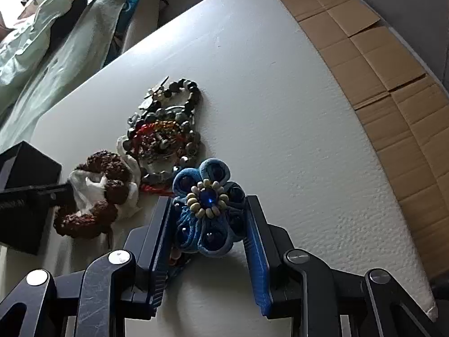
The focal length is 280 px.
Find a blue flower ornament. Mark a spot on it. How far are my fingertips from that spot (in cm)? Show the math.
Where the fingertips would meet: at (207, 211), depth: about 12.9 cm
Blue flower ornament: at (207, 201), depth: about 10.4 cm
Forward = object depth - fingertip depth = 10.4 - 12.9 = -2.5 cm
Right of the fingertips: about 0.0 cm
Down from the fingertips: about -1.1 cm
Total distance = sqrt(forward^2 + right^2 + down^2) = sqrt((-2.5)^2 + 0.0^2 + (-1.1)^2) = 2.7 cm
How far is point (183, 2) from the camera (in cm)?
151.6
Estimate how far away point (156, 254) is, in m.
0.083
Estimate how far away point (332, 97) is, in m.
0.150
